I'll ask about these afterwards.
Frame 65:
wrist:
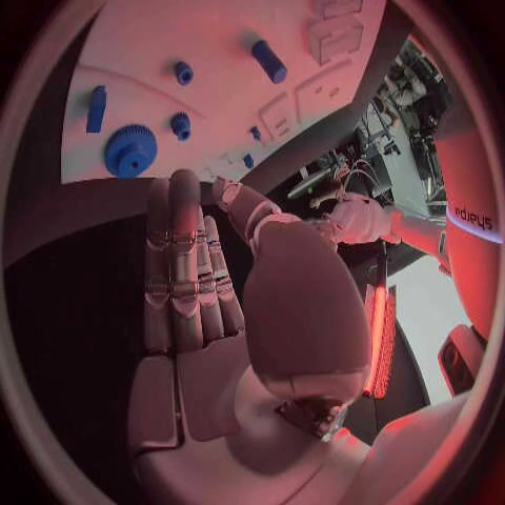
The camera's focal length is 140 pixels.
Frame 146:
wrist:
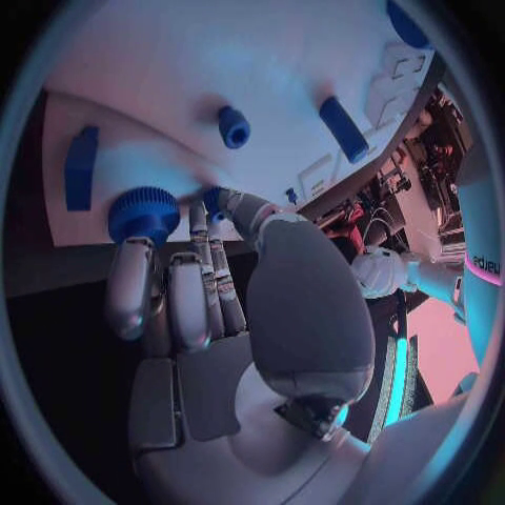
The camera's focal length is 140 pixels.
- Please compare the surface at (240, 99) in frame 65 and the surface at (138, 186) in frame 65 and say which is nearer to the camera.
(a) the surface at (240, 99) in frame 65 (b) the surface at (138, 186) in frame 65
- (a)
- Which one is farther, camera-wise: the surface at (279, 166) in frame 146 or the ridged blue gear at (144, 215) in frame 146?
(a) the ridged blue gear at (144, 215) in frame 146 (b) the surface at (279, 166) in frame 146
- (b)
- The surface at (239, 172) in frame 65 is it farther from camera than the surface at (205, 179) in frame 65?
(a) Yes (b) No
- (a)
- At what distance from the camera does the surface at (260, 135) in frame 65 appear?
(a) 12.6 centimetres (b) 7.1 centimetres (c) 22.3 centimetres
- (c)
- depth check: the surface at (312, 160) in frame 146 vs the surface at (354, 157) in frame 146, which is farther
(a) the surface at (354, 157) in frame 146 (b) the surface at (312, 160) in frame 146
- (b)
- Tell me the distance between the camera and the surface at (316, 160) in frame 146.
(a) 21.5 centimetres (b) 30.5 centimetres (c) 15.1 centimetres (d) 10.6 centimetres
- (c)
